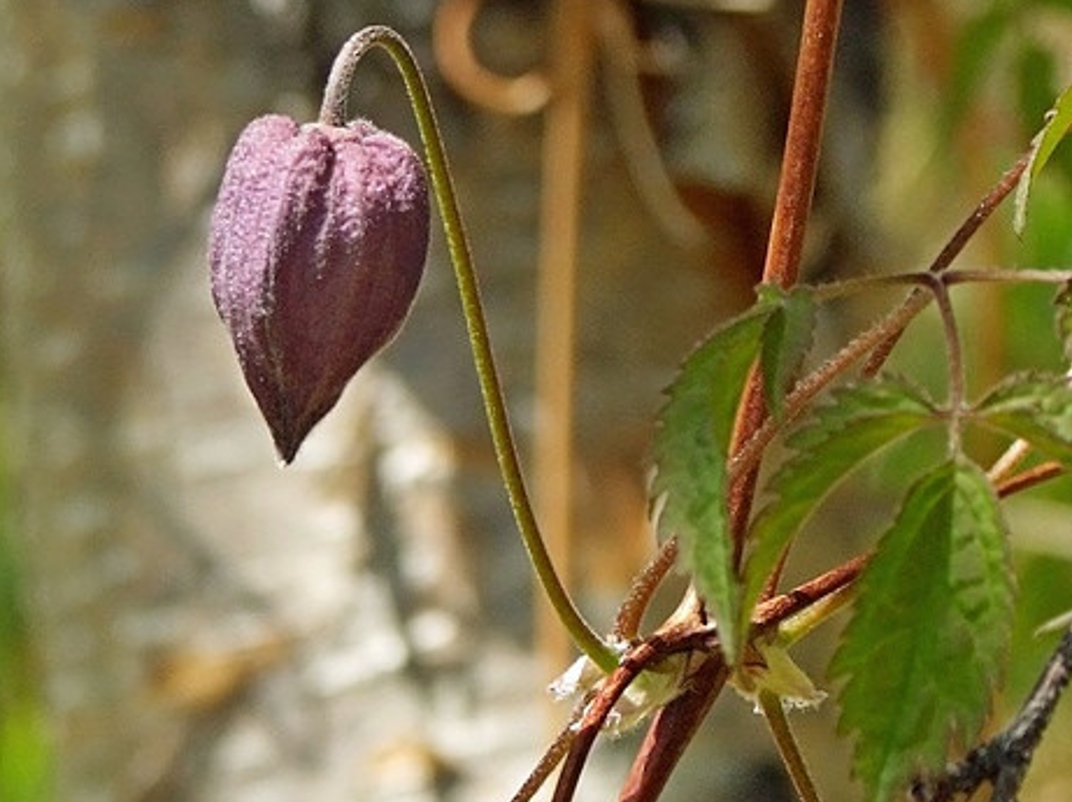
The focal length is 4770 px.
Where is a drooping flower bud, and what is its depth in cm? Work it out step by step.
Position in the image: (315, 259)
Edges: (282, 456), (338, 126)
Size in pixels = √((338 - 282)² + (456 - 126)²) = 335 px
Real size ≈ 2.8 cm
Depth = focal length × real size / size in pixels = 4770 × 2.8 / 335 = 39.9 cm
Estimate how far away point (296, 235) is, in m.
0.402
